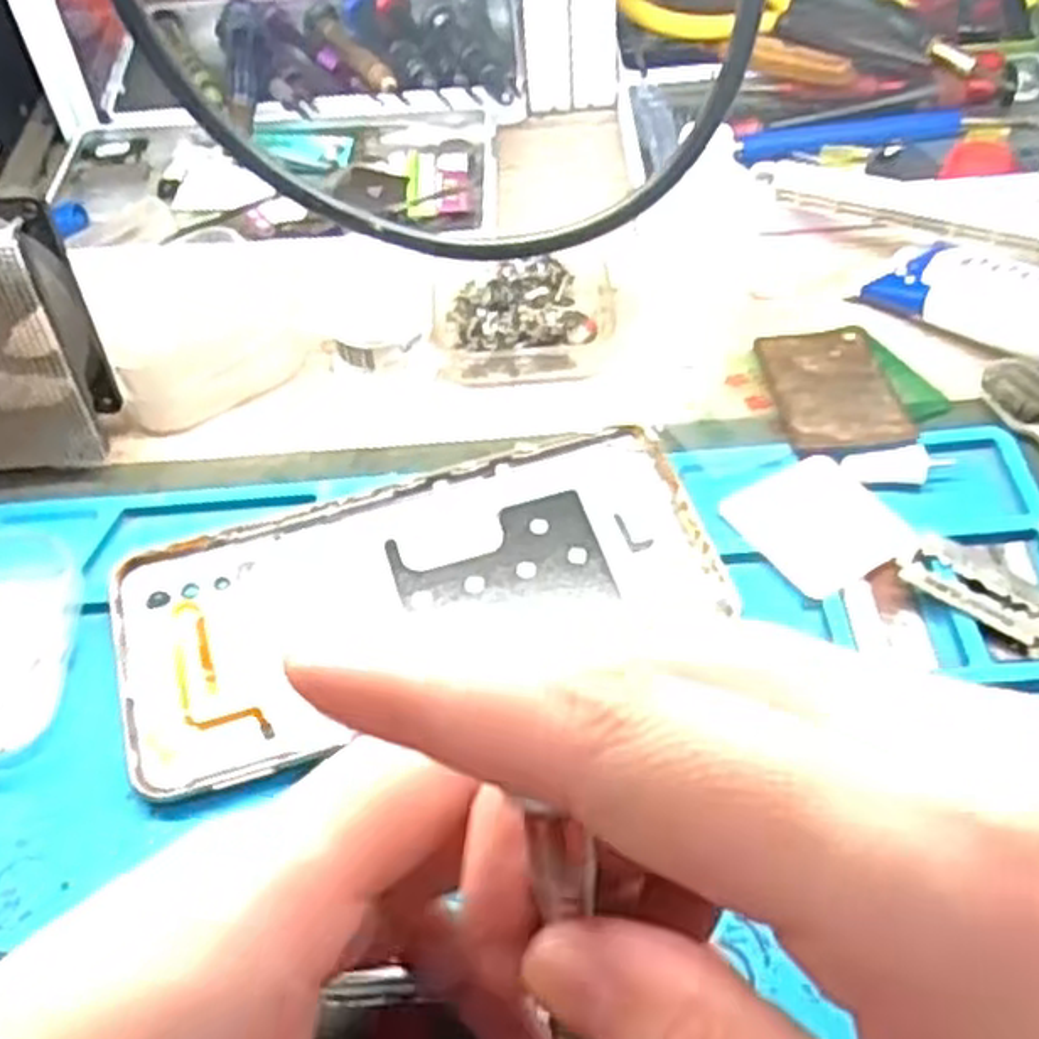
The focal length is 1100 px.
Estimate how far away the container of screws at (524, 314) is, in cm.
38.5
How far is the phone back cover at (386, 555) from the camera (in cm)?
30.4
